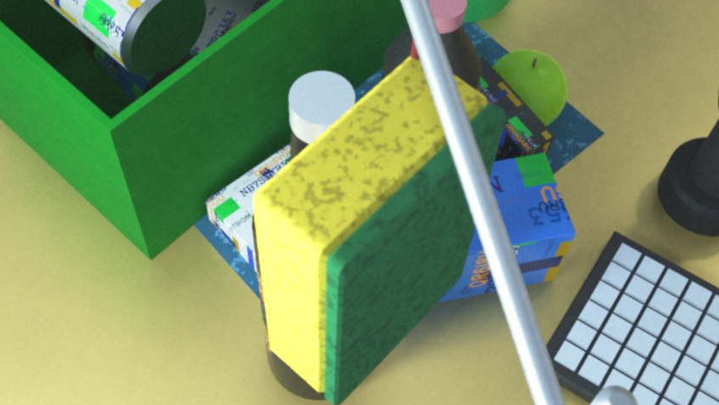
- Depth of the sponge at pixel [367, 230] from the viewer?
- roughly 24.5 cm
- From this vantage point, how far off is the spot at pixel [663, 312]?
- roughly 70.4 cm
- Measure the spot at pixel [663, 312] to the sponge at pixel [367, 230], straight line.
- roughly 51.3 cm
